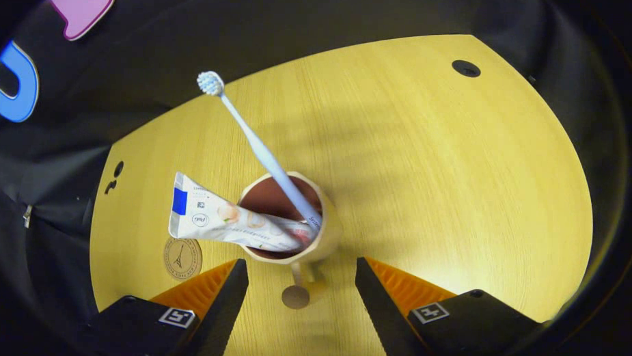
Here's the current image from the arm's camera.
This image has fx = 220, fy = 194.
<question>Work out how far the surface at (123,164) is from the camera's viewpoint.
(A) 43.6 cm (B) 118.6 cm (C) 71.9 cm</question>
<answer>A</answer>
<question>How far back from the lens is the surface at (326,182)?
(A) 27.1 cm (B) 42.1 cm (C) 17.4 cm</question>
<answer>A</answer>
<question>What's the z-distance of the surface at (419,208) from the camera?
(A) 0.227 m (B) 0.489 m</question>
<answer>A</answer>
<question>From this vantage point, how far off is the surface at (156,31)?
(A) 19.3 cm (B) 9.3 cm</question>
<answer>A</answer>
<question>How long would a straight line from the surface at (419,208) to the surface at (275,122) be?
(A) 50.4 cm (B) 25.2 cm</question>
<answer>B</answer>
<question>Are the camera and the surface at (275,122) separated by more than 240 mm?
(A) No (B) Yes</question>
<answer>B</answer>
